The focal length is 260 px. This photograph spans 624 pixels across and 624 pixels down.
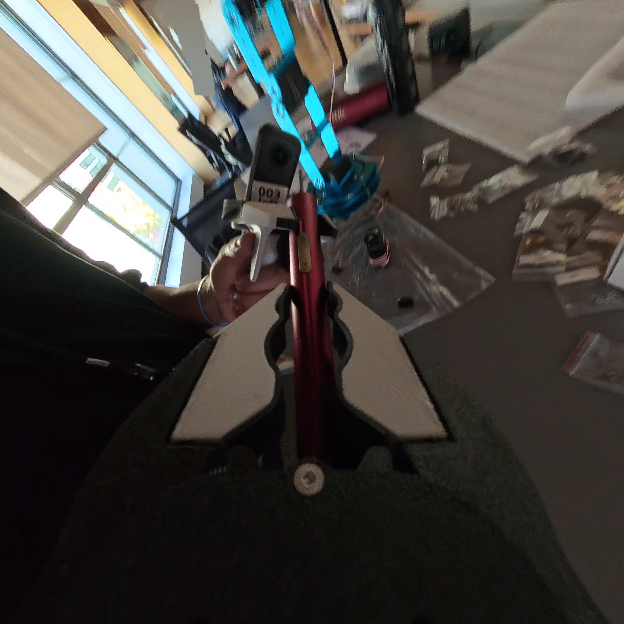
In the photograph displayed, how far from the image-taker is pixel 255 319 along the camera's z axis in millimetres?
103

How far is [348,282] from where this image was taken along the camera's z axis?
1.306 feet

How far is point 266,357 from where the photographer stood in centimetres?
8.6

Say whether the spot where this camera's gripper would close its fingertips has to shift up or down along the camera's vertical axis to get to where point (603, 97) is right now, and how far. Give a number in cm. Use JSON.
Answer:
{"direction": "up", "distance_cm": 24.4}

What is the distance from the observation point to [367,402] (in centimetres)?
7.1

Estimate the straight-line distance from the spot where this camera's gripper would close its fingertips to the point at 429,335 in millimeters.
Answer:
200

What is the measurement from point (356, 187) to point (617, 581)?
16.94 inches

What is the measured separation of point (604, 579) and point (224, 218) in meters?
0.36

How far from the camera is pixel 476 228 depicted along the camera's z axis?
0.33 m

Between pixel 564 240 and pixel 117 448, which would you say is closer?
pixel 117 448

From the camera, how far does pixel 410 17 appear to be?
71.16 inches

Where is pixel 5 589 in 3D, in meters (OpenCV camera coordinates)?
(-0.187, 0.169, 0.160)

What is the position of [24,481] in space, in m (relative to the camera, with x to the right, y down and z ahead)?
(-0.203, 0.120, 0.185)

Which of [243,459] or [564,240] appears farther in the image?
[564,240]

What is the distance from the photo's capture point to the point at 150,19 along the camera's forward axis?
4.52 m

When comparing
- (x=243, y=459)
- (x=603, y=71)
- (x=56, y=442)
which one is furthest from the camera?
(x=603, y=71)

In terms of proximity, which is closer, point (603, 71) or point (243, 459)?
point (243, 459)

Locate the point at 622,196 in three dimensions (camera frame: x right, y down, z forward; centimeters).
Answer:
(31.2, -11.6, 26.3)

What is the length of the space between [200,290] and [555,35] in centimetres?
70.8

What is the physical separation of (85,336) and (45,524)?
0.518 ft

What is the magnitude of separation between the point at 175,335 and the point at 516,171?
505mm

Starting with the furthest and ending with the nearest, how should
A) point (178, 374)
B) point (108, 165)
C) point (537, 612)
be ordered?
1. point (108, 165)
2. point (178, 374)
3. point (537, 612)

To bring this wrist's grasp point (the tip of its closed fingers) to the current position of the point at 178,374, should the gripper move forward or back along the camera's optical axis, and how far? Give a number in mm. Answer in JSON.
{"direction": "back", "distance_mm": 73}

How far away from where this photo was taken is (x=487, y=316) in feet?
0.90

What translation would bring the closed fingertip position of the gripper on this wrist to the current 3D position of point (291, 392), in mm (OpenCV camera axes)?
(-27, 123, 197)

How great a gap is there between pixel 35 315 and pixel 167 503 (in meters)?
0.30

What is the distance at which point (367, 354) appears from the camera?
8.7 centimetres
